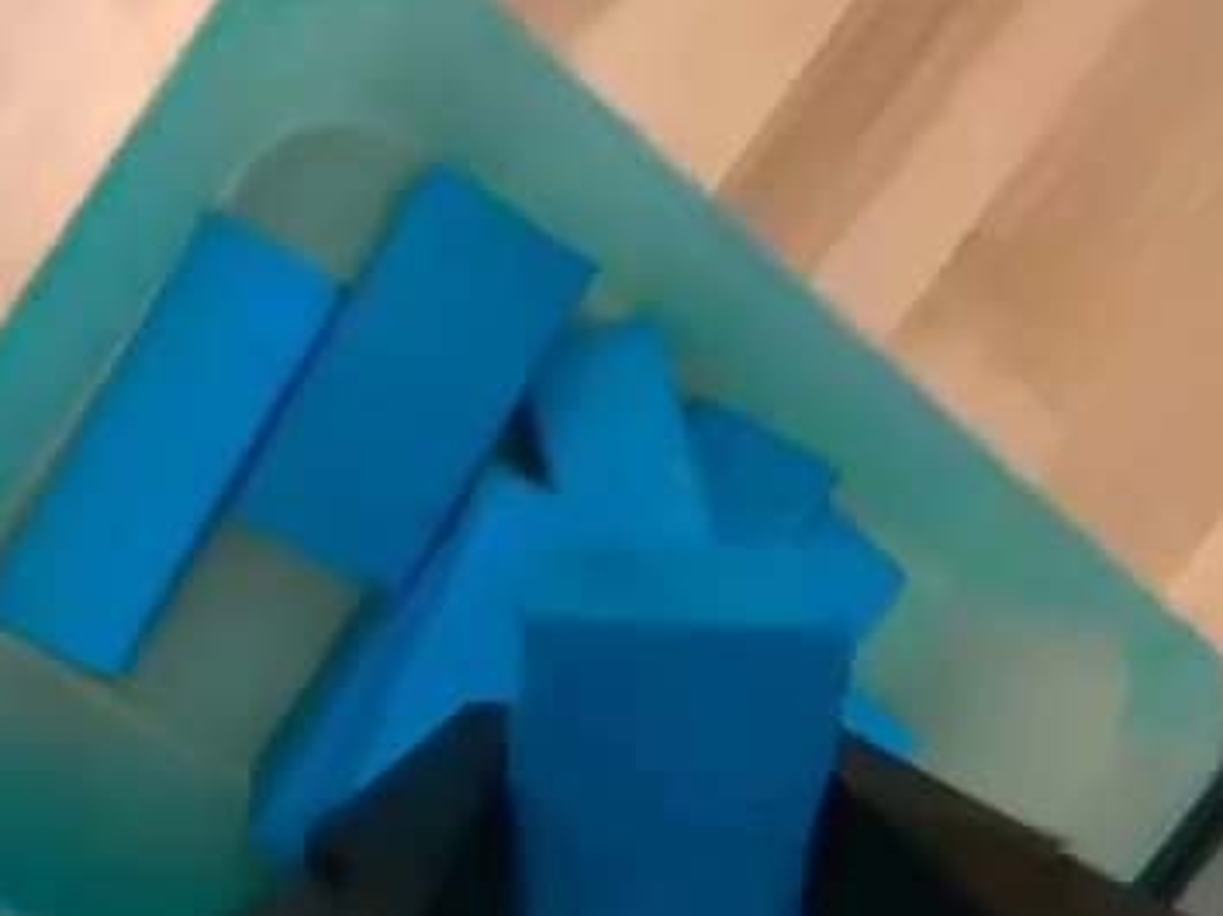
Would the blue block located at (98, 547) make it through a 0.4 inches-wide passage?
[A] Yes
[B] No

[B] No

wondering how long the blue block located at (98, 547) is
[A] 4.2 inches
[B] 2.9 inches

[B] 2.9 inches

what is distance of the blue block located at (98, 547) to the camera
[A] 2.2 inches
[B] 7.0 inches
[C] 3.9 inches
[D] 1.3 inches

[B] 7.0 inches

